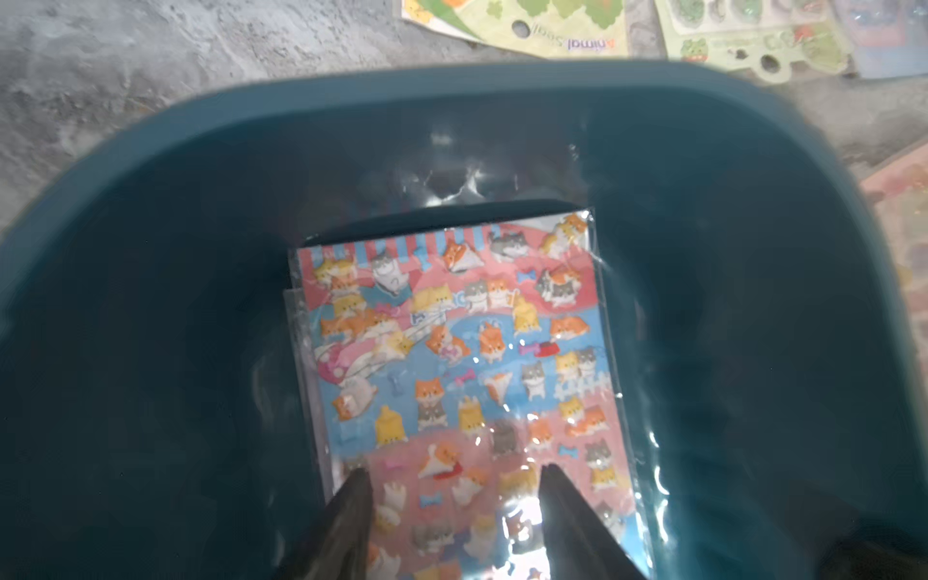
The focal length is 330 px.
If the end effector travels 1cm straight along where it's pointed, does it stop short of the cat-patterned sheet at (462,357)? Yes.
